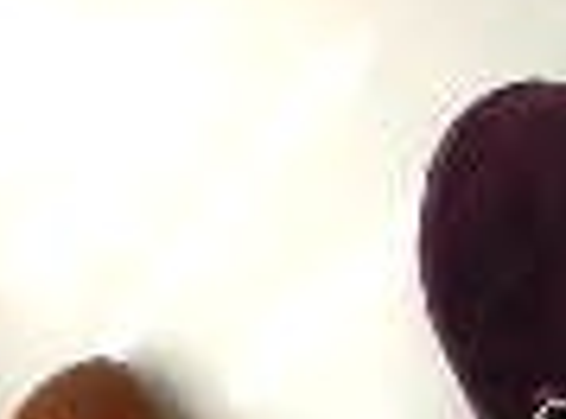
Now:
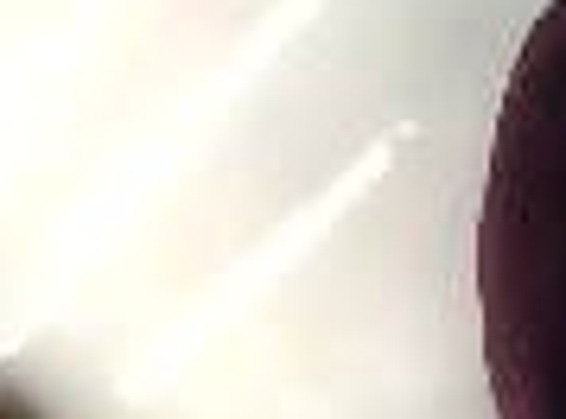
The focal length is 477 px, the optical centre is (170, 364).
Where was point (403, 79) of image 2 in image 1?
[397, 169]
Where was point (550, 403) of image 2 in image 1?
[453, 322]
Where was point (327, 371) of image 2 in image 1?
[361, 343]
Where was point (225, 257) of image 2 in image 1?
[298, 278]
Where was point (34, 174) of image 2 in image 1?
[173, 230]
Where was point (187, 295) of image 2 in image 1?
[275, 302]
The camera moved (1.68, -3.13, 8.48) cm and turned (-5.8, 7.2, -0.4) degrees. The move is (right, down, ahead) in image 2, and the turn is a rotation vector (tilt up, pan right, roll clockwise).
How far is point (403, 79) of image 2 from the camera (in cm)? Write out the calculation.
Match in image 1: (397, 169)
Lens distortion: too large to triangulate
Depth by eye ~ 9.7 cm
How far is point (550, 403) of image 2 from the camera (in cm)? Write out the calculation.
Match in image 1: (453, 322)
Lens distortion: too large to triangulate
Depth by eye ~ 5.5 cm
